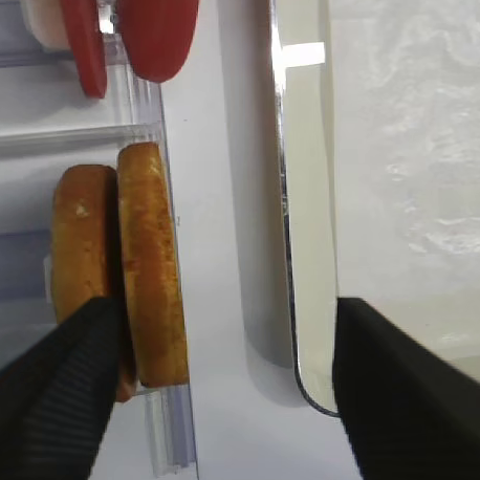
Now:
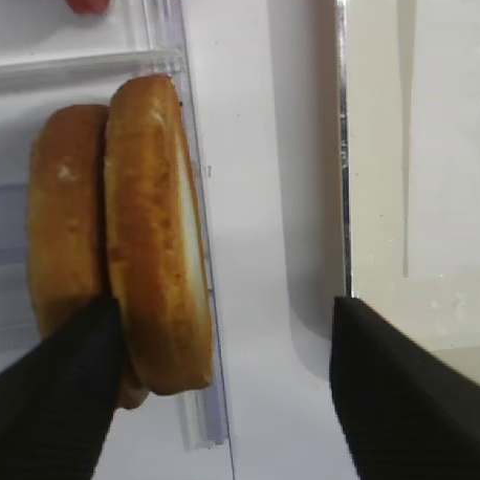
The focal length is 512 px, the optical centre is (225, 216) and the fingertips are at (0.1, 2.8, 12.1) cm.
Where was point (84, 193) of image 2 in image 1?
[95, 224]
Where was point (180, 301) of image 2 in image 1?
[176, 299]
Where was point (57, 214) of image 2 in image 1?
[75, 239]
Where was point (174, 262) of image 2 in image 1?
[173, 270]
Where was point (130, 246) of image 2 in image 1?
[140, 259]
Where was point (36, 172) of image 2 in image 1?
[58, 210]
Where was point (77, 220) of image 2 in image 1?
[90, 243]
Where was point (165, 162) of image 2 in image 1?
[163, 201]
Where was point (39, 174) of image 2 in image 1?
[61, 211]
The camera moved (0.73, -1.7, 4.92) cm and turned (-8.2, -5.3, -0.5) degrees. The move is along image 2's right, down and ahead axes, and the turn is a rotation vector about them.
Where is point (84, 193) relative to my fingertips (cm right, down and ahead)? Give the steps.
Same point in image 1: (95, 224)
Lens distortion: small
Corrected for the turn = (95, 224) rotated by (8.2, 5.3, 0.5) degrees = (144, 150)
Disparity in x = 144 - 84 = 60 px
Pixels from centre = 144 - 225 = -81 px
Depth = (focal length · move right - pixels from centre · move ahead) / disparity = (512 · 0.73 - (-81) · 4.92) / 60 = (373.76 - (-398.52)) / 60 = 772.28 / 60 = 12.9 cm
Right of the camera = (x - centre x) · depth / focal length = (84 - 225) · 12.9 / 512 = -3.6 cm
Down from the camera = (y - centre y) · depth / focal length = (193 - 216) · 12.9 / 512 = -0.6 cm
From the fingertips = (right, down, depth) - fingertips = (-3.6, -0.6, 12.9) - (0.1, 2.8, 12.1) = (-3.7, -3.4, 0.8) cm
Would the fingertips close on that exact spot? no
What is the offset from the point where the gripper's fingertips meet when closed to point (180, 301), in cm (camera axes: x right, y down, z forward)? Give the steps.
Same point in image 1: (176, 299)
Lens distortion: small
Corrected for the turn = (176, 299) rotated by (8.2, 5.3, 0.5) degrees = (224, 225)
Disparity in y = 225 - 301 = -76 px
Pixels from centre = 225 - 216 = 9 px
Depth = (focal length · move down - pixels from centre · move ahead) / disparity = (512 · (-1.7) - 9 · 4.92) / (-76) = (-870.4 - 44.28) / (-76) = -914.68 / (-76) = 12.0 cm
Right of the camera = (x - centre x) · depth / focal length = (180 - 225) · 12.0 / 512 = -1.1 cm
Down from the camera = (y - centre y) · depth / focal length = (301 - 216) · 12.0 / 512 = 2.0 cm
From the fingertips = (right, down, depth) - fingertips = (-1.1, 2.0, 12.0) - (0.1, 2.8, 12.1) = (-1.2, -0.8, -0.1) cm
Would the fingertips close on that exact spot? yes
